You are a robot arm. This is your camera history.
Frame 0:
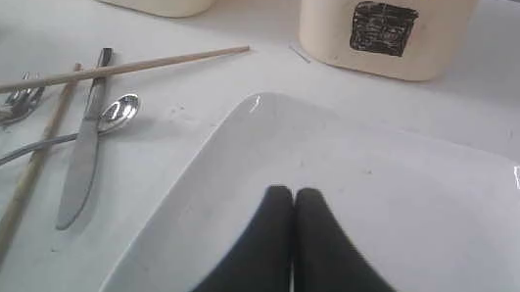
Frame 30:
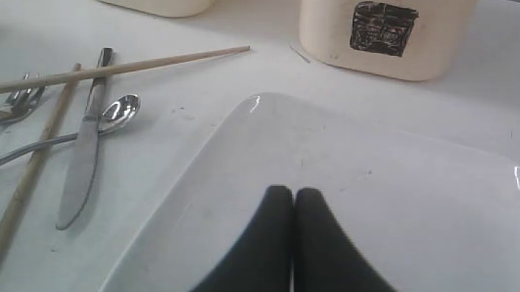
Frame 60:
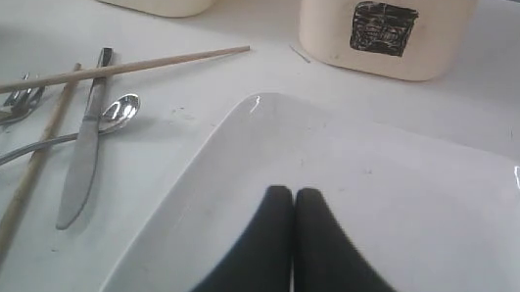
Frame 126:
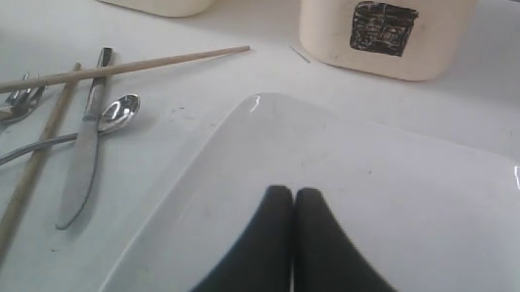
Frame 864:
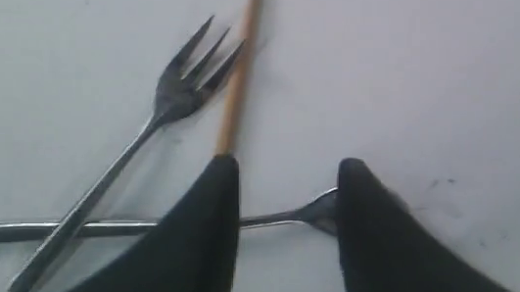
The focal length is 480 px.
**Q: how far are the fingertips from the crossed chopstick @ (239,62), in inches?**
The crossed chopstick @ (239,62) lies roughly 4.6 in from the fingertips.

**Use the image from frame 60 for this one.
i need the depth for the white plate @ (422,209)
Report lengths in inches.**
The depth of the white plate @ (422,209) is 13.4 in.

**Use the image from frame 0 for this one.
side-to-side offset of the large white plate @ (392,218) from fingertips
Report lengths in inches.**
The lateral offset of the large white plate @ (392,218) from the gripper fingertips is 2.7 in to the right.

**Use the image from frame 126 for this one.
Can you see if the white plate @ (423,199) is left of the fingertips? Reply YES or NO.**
NO

